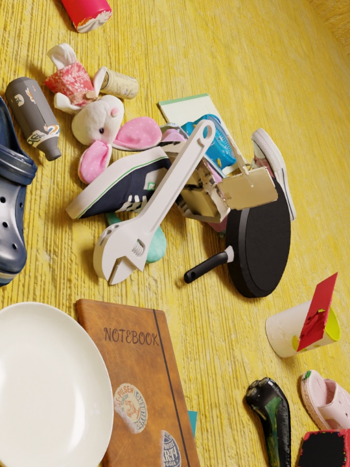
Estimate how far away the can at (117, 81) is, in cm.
98.0
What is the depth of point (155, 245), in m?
0.84
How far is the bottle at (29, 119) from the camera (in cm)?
76.4
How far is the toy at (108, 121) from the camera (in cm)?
85.0
